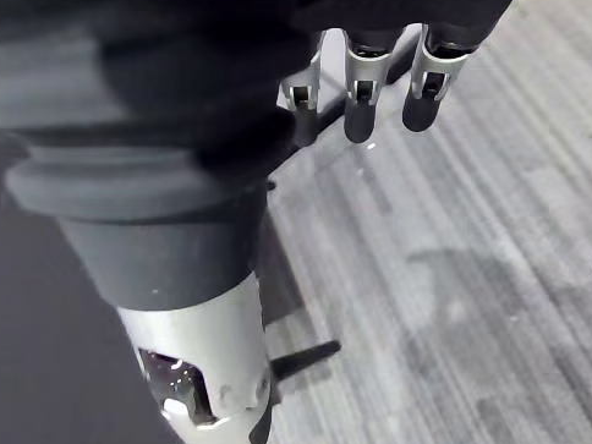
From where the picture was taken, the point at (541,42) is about 611 mm away.
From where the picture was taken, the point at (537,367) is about 553 mm away.
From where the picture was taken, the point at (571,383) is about 527 mm away.
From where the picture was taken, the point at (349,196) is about 787 mm away.
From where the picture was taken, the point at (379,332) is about 704 mm away.
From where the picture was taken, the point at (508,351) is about 578 mm away.
